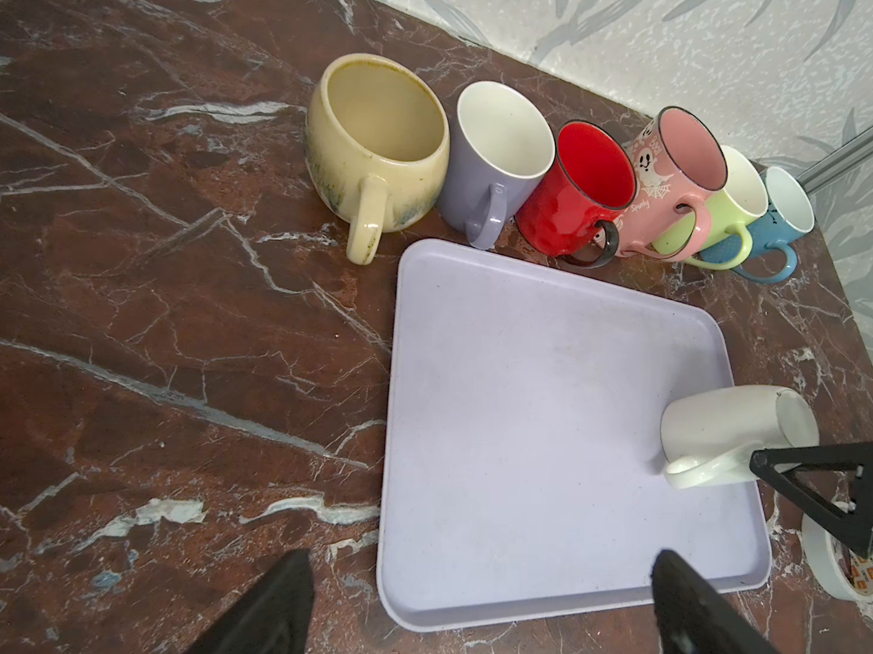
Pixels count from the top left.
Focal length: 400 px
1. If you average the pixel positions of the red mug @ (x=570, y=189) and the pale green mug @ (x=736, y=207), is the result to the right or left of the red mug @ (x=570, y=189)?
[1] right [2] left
[1]
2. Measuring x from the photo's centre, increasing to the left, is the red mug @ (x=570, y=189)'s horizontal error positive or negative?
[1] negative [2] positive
[1]
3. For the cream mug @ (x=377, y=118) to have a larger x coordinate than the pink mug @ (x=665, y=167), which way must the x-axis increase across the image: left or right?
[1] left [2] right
[1]
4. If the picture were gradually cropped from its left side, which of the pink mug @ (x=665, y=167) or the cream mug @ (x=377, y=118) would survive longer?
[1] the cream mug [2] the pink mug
[2]
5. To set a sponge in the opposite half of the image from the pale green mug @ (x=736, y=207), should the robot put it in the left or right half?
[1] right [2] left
[2]
